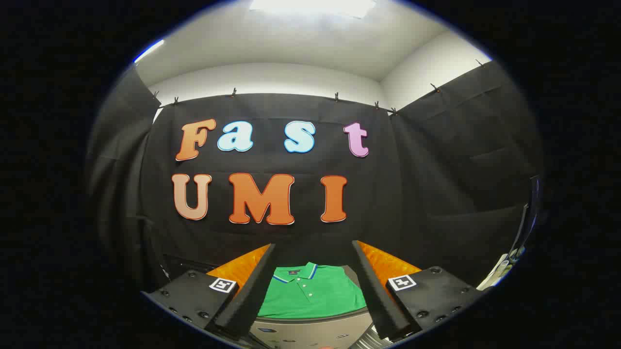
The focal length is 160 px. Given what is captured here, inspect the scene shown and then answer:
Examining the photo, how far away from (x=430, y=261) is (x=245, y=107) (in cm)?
190.1

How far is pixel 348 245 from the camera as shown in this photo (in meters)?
0.946

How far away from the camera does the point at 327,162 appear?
104.3cm

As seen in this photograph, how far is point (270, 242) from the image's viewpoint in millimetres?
828

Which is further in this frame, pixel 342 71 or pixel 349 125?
pixel 342 71

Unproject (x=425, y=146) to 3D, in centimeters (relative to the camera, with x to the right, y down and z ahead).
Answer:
(84.3, -26.3, 94.7)

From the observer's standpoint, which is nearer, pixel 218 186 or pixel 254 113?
pixel 218 186

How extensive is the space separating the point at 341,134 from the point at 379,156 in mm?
365

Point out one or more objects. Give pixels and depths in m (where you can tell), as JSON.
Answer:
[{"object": "black cloth wall", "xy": [436, 169], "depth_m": 0.851}, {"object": "small square marker", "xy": [222, 285]}, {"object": "grey panel", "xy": [310, 332]}, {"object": "bright light", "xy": [313, 7]}, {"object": "white wall", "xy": [271, 77], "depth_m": 1.660}, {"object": "green shirt", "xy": [310, 293]}]

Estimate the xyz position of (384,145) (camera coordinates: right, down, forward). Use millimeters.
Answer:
(592, -302, 1207)

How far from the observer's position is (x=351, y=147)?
1.121 metres

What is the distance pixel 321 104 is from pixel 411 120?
793mm

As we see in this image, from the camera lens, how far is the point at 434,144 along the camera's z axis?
0.865m

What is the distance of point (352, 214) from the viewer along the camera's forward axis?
100.4 cm

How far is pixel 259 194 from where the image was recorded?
0.874 meters

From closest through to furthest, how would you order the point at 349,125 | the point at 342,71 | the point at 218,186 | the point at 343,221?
the point at 218,186 → the point at 343,221 → the point at 349,125 → the point at 342,71

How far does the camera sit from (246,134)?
94.9 cm

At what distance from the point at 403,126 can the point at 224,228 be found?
5.342 ft
